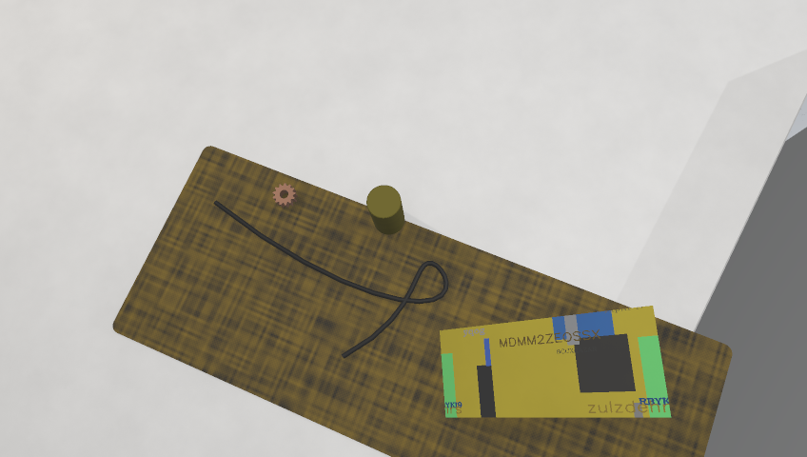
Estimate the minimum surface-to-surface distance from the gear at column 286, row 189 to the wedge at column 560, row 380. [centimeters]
about 19.8 cm
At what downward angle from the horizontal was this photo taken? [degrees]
about 75°
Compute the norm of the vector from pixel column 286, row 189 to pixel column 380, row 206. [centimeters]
about 12.0 cm
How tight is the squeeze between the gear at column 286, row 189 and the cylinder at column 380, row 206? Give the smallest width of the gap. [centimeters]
about 8.3 cm
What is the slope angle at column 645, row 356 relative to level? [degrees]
about 37°
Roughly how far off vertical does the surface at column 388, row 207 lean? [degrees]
about 90°
